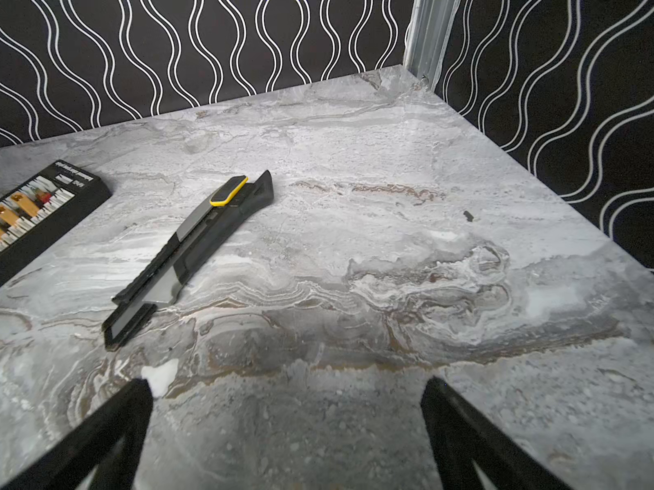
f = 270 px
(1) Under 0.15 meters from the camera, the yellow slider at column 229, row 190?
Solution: nope
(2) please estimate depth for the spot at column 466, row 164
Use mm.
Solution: 257 millimeters
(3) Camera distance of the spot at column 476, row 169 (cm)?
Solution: 25.3 centimeters
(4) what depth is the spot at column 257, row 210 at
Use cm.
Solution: 21.6 centimeters
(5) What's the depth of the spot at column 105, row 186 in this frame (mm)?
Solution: 225 millimeters
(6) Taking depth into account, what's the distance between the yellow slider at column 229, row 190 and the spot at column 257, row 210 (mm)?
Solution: 26 millimeters
